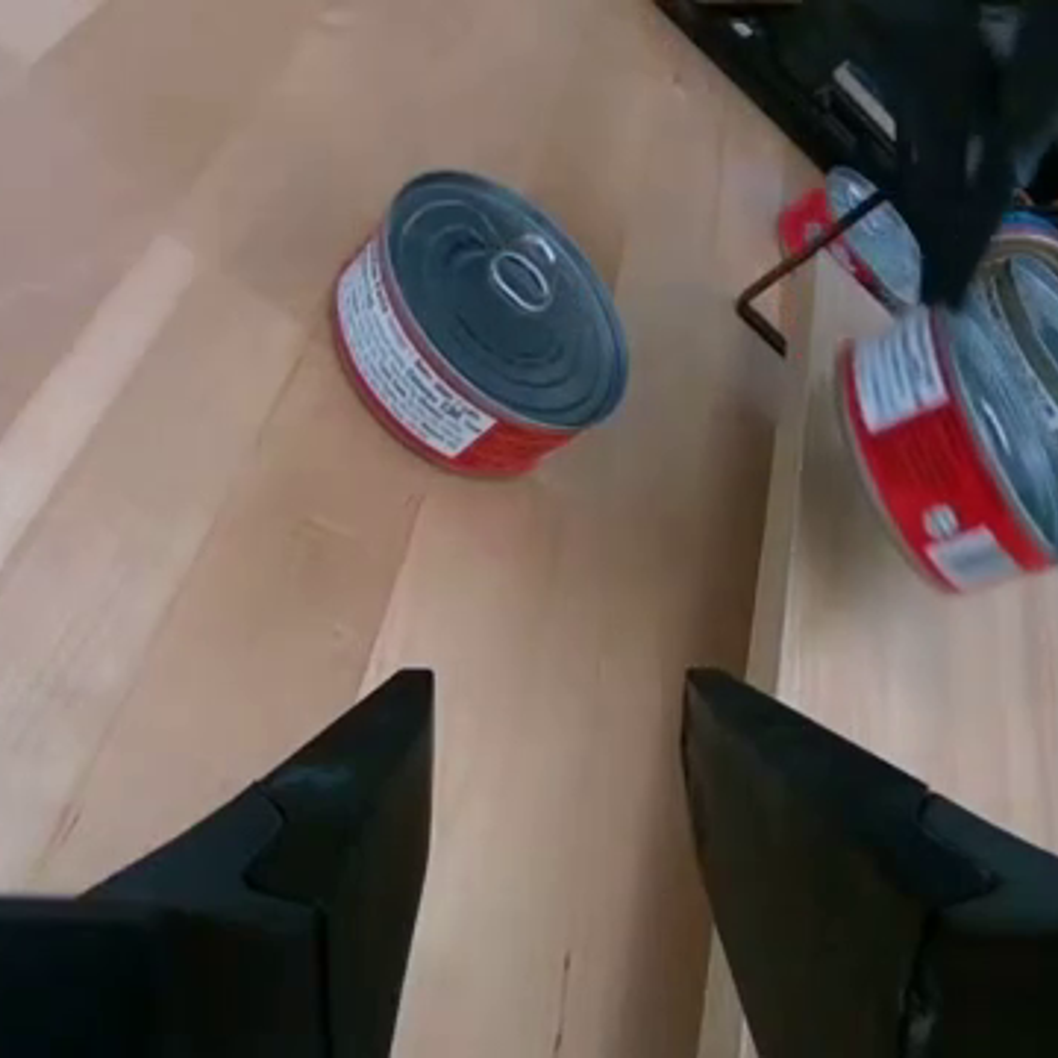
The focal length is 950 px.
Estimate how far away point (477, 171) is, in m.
0.347
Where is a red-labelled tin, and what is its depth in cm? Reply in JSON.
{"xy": [483, 354], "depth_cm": 25.4}
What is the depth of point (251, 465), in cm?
23.4
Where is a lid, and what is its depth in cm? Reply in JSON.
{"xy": [504, 289], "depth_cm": 27.1}
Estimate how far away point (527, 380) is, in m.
0.260
